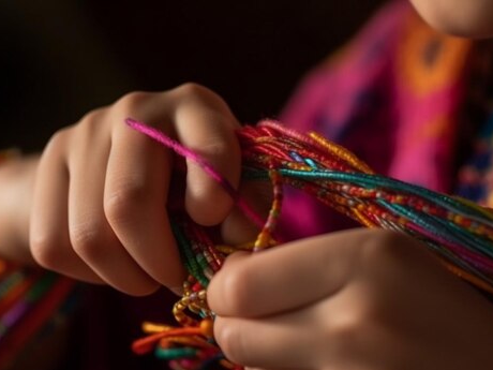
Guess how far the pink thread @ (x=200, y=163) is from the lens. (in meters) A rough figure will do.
0.49 m
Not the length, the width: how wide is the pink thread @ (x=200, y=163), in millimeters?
4 mm
